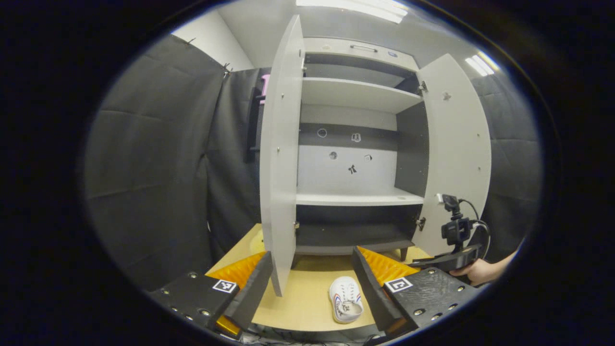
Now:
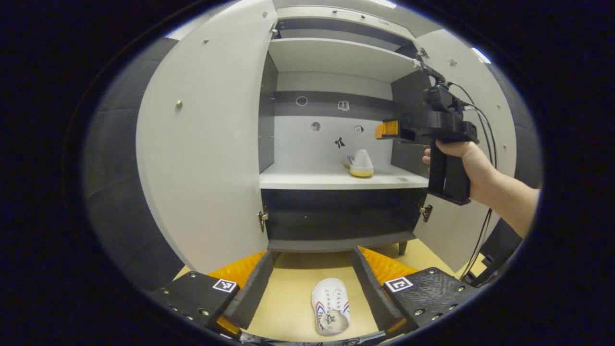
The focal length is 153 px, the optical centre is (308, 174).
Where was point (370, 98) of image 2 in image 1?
[378, 130]
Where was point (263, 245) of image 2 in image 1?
[293, 248]
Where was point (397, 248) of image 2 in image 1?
[398, 253]
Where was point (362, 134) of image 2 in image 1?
[371, 162]
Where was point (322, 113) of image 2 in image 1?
[338, 144]
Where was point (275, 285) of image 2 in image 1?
[296, 282]
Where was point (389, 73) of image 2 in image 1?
[395, 106]
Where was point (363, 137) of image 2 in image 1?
[372, 164]
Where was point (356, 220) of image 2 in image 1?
[365, 231]
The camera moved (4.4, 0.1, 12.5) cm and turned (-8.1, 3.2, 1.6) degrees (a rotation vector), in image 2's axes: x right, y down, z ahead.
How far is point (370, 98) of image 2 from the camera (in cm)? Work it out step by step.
Same point in image 1: (378, 130)
Lens distortion: too large to triangulate
Depth ~ 49.1 cm
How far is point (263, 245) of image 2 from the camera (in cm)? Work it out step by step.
Same point in image 1: (293, 248)
Lens distortion: too large to triangulate
Depth ~ 32.3 cm
